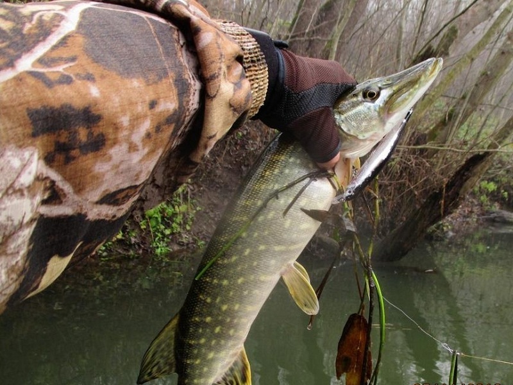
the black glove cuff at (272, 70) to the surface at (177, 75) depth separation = 127 millimetres
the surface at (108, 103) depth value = 560 millimetres
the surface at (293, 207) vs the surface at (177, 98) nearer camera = The surface at (177, 98)
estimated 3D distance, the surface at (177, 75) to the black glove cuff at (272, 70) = 157 millimetres
